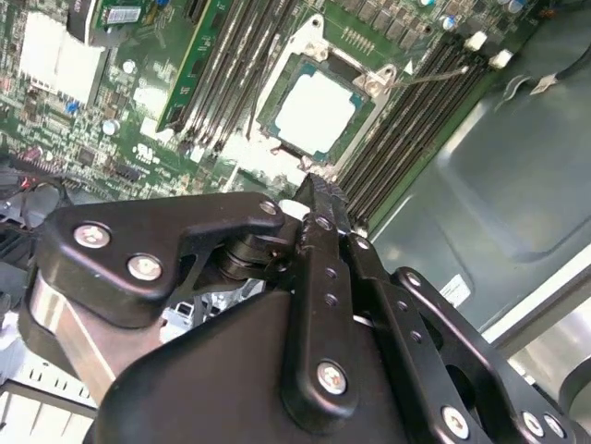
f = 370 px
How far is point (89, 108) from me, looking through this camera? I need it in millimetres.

I'd say 251 millimetres.

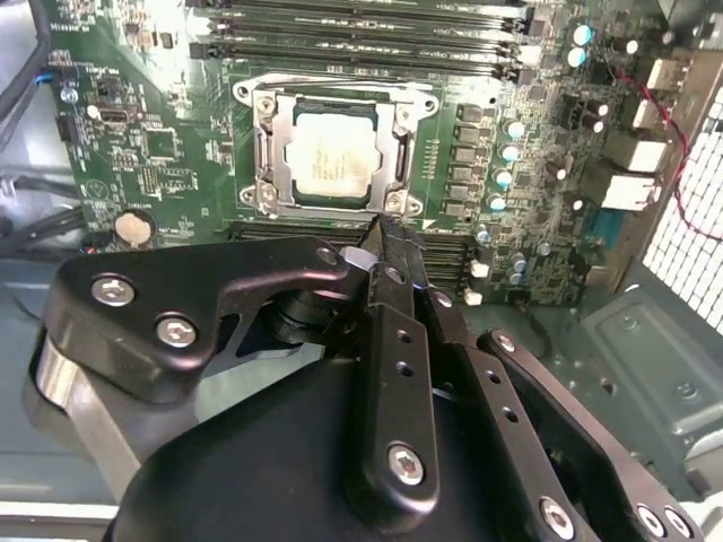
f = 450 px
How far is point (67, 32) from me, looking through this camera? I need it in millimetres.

I'd say 208 millimetres.

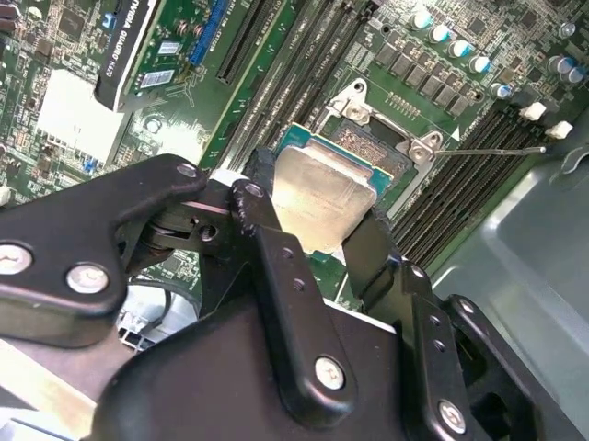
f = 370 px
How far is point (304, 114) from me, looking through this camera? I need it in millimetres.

I'd say 211 millimetres.

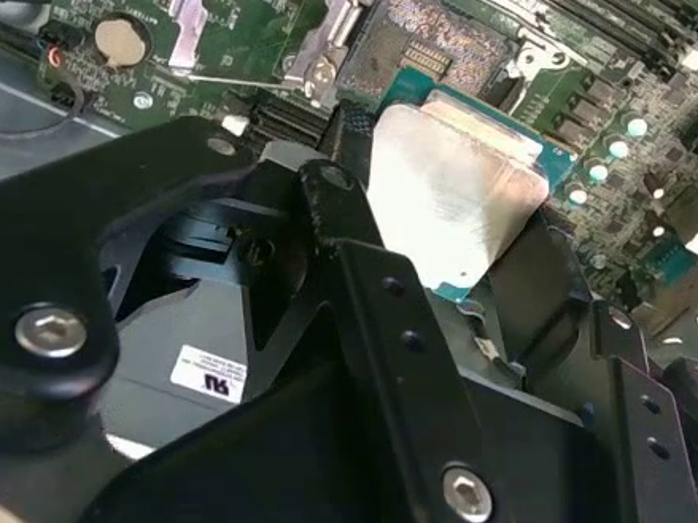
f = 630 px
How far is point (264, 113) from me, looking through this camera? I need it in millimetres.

I'd say 271 millimetres.

